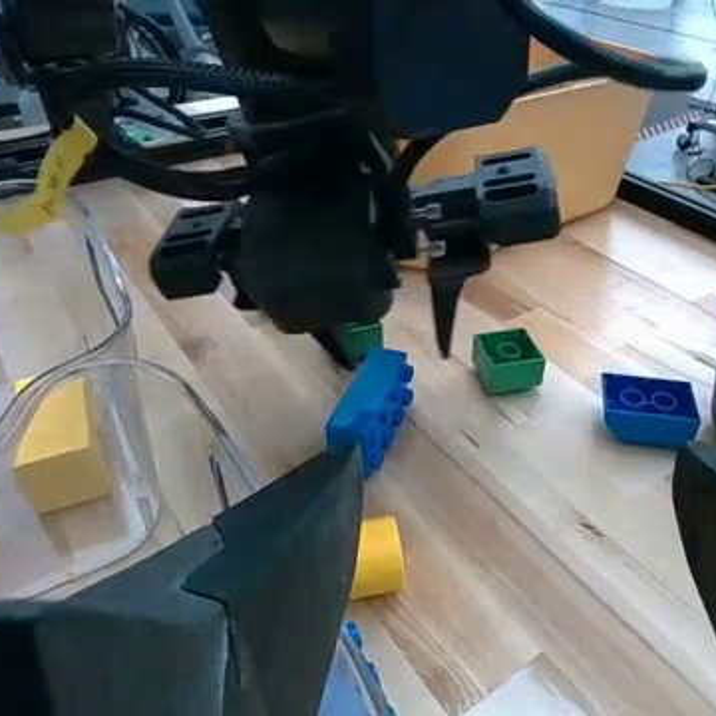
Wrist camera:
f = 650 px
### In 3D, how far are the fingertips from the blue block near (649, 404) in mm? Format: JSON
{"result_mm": 237}

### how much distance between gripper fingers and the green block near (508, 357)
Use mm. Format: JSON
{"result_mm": 247}

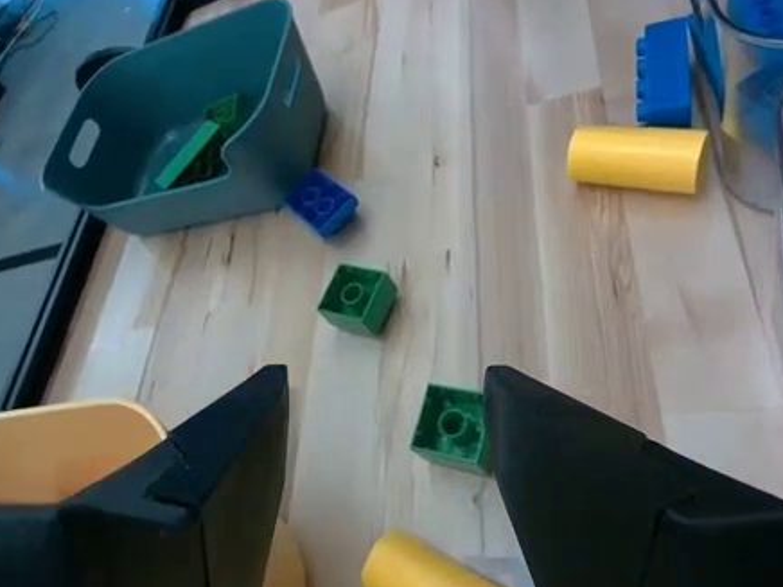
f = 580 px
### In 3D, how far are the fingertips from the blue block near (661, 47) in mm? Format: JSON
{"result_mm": 291}

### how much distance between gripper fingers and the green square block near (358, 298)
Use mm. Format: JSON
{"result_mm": 210}

